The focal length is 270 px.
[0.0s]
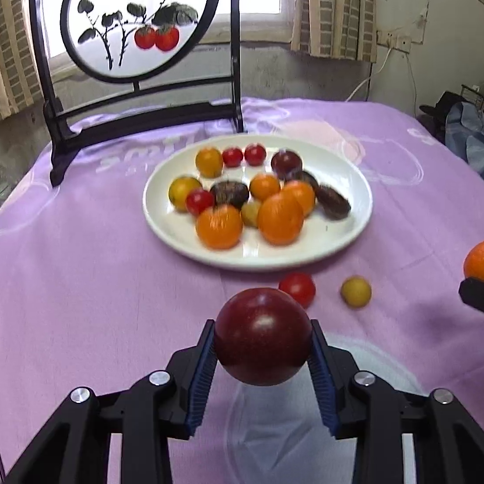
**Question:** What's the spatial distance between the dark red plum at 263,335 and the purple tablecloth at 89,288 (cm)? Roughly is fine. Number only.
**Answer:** 21

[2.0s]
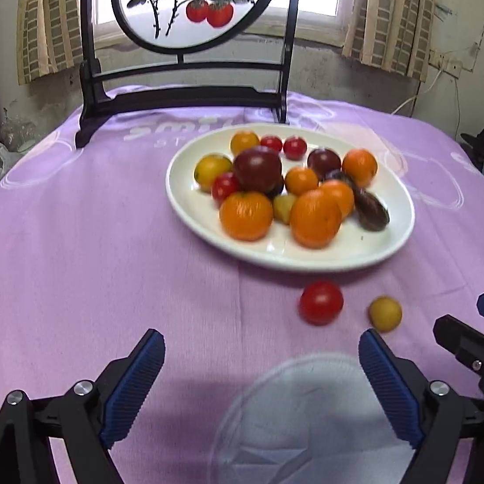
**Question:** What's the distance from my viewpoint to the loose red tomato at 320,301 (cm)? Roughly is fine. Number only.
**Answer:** 18

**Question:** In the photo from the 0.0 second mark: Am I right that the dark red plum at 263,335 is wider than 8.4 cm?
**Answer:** No.

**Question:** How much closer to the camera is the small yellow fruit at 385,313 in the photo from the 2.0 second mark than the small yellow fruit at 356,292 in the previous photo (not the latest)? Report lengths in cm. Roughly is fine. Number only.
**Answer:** 3

